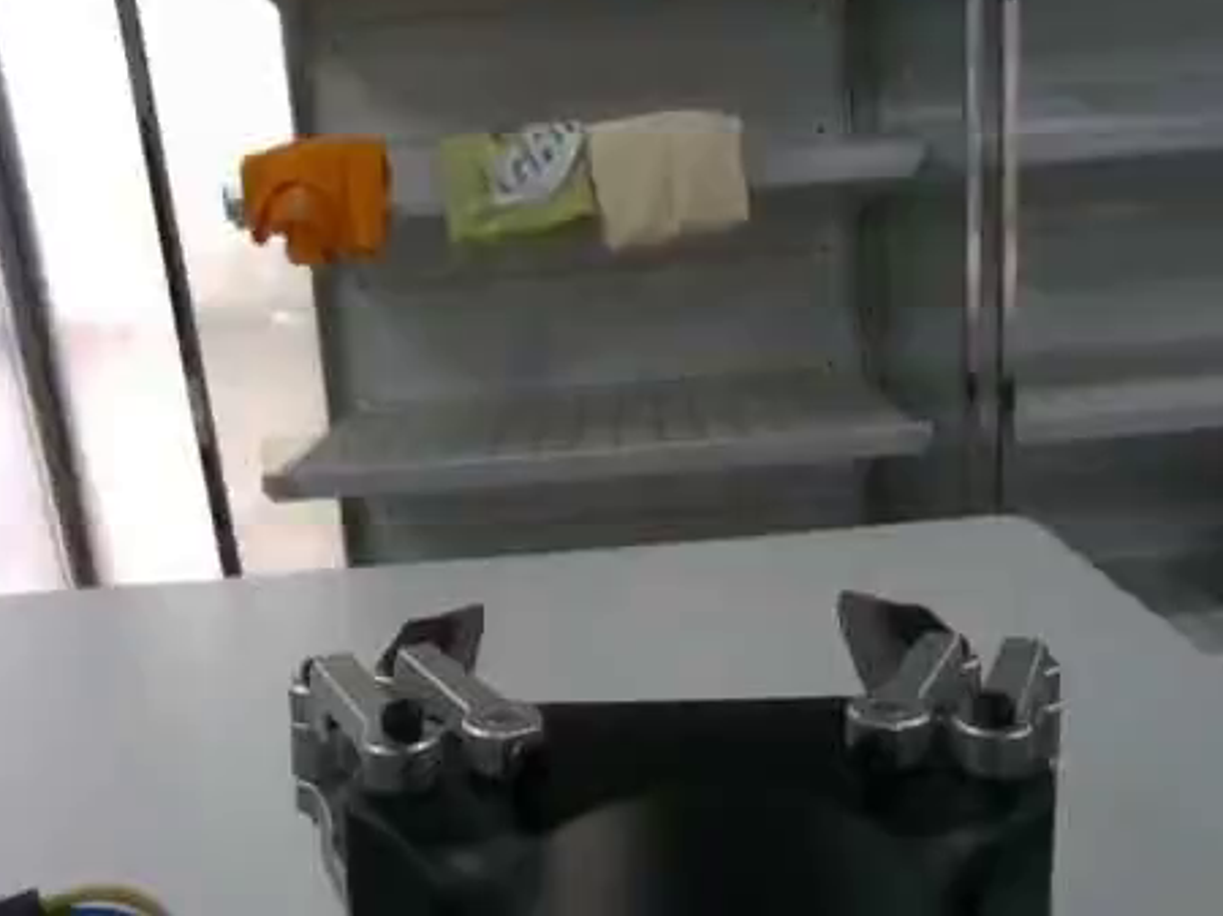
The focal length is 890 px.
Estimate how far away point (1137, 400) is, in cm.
122.7
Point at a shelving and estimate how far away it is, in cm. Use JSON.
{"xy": [582, 403], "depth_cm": 142.9}
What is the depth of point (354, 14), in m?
1.445
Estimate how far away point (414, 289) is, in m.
1.503
